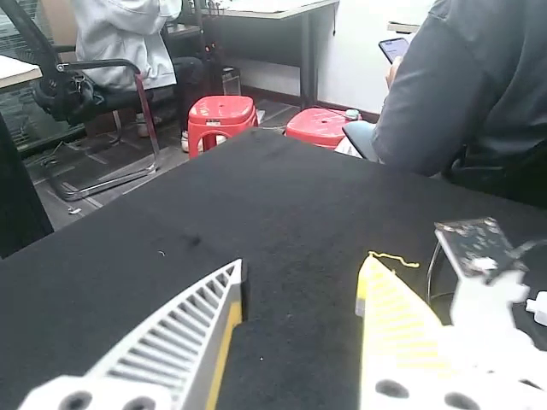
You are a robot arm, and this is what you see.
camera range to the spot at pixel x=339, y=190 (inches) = 21.3
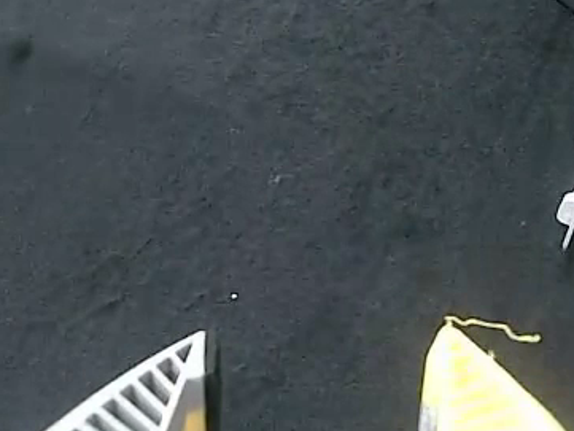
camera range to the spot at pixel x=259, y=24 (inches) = 12.5
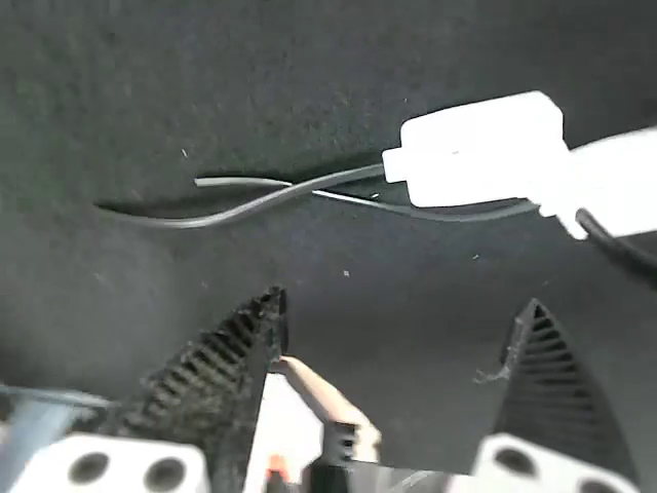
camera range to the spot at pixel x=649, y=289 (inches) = 7.8
